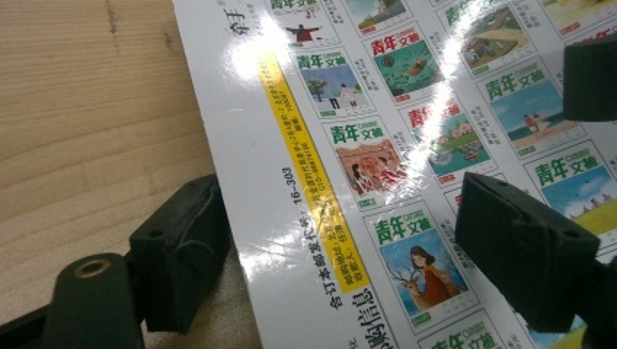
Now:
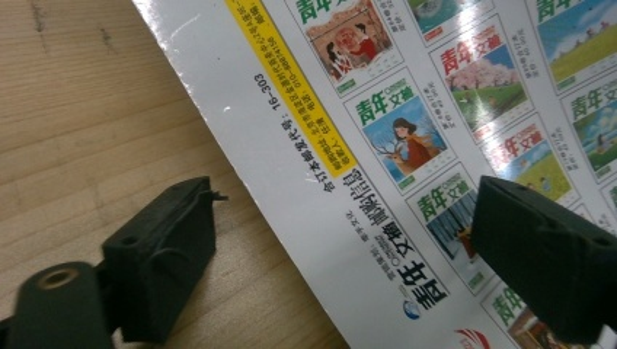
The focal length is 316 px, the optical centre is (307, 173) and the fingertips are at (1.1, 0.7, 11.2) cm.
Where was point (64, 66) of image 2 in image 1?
[131, 64]
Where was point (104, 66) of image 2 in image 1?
[165, 66]
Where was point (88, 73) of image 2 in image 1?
[150, 72]
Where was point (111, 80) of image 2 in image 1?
[170, 79]
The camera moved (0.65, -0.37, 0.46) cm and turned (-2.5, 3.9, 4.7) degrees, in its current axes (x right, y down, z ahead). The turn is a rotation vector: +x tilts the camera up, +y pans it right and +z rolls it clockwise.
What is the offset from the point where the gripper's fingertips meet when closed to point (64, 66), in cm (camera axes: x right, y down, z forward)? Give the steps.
Same point in image 1: (131, 64)
Lens distortion: small
With the camera's turn undone = (131, 64) rotated by (2.5, -3.9, -4.7) degrees = (89, 60)
Parallax in x = 89 - 64 = 25 px
Pixels from centre = 89 - 307 = -218 px
Depth = (focal length × move right - pixels from centre × move ahead) / parallax = (316 × 0.65 - (-218) × 0.46) / 25 = (205.4 - (-100.28)) / 25 = 305.68 / 25 = 12.2 cm
Right of the camera = (x - centre x) × depth / focal length = (64 - 307) × 12.2 / 316 = -9.4 cm
Down from the camera = (y - centre y) × depth / focal length = (66 - 173) × 12.2 / 316 = -4.1 cm
Offset = (right, down, depth) - fingertips = (-9.4, -4.1, 12.2) - (1.1, 0.7, 11.2) = (-10.5, -4.8, 1.0) cm
Is that point where the fingertips would close? no
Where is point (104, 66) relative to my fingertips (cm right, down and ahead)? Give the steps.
Same point in image 1: (165, 66)
Lens distortion: small, but the parallax is too slight for a reliable depth
Estimated depth ≈ 12.4 cm
Right of the camera ≈ -8.1 cm
Down from the camera ≈ -4.3 cm
Offset = (right, down, depth) - fingertips = (-8.1, -4.3, 12.4) - (1.1, 0.7, 11.2) = (-9.2, -5.0, 1.2) cm
Is that point where the fingertips would close? no
